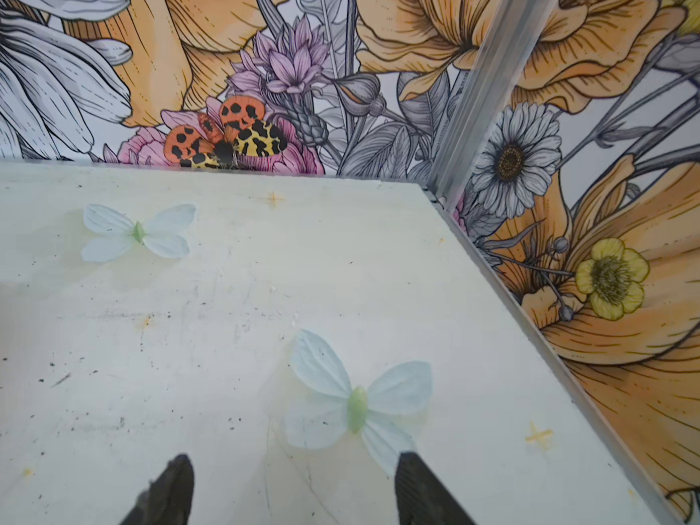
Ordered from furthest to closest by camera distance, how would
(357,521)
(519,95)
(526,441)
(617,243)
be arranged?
(519,95)
(617,243)
(526,441)
(357,521)

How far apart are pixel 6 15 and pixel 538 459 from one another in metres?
0.556

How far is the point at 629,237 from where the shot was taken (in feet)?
1.056

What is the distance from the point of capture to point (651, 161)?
311mm

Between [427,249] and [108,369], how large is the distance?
29.7cm

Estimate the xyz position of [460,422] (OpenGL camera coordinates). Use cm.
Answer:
(7.1, -10.0, -23.6)

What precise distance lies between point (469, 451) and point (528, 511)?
0.126 feet

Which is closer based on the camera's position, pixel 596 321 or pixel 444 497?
pixel 444 497

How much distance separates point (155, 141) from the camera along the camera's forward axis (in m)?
0.386

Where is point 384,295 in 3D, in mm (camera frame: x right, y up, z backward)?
(27, -28, -304)

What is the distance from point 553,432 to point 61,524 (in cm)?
29.5

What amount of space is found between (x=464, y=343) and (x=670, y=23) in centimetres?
27.4

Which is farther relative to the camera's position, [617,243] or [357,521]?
[617,243]

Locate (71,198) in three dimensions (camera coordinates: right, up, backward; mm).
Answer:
(-276, 60, -296)

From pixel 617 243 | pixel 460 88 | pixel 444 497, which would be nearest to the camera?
pixel 444 497

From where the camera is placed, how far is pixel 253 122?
1.340 feet

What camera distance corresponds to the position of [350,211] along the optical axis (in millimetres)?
384

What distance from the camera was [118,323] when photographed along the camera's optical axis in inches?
8.60

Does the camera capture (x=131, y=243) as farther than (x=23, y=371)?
Yes

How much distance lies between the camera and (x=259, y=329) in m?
0.247

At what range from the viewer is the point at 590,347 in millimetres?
345

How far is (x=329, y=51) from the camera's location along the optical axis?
38.7cm

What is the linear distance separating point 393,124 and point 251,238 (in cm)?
25.6
